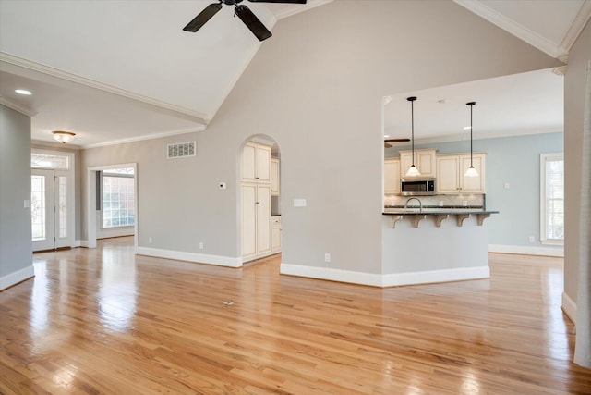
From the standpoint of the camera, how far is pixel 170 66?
169 inches

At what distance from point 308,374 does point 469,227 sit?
11.7 ft

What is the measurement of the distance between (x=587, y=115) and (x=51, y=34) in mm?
5086

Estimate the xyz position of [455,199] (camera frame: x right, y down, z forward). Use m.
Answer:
(3.96, 0.05, 7.24)

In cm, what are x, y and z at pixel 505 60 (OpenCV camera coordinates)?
(243, -158, 339)

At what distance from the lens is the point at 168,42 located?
3.95m

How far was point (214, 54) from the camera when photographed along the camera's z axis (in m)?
4.58

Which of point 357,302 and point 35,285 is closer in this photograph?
point 357,302

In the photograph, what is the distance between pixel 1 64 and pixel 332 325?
4.41 meters

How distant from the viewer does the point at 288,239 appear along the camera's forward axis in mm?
4828

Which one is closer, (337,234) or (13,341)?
(13,341)

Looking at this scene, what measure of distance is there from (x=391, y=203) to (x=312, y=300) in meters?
4.95

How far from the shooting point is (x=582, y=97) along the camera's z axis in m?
2.68

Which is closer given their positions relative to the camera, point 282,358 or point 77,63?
point 282,358

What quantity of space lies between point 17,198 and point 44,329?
112 inches

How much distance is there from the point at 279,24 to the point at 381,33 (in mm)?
1741

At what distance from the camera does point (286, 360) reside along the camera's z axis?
2293mm

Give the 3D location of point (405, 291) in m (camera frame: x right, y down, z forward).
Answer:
(1.48, 1.26, 3.93)

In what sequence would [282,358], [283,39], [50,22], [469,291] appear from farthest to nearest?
[283,39] > [469,291] > [50,22] > [282,358]

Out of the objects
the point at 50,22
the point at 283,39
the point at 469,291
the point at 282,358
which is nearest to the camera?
the point at 282,358

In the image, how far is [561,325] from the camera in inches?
113

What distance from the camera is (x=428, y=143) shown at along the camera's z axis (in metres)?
7.60

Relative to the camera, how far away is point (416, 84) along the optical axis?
3900 mm
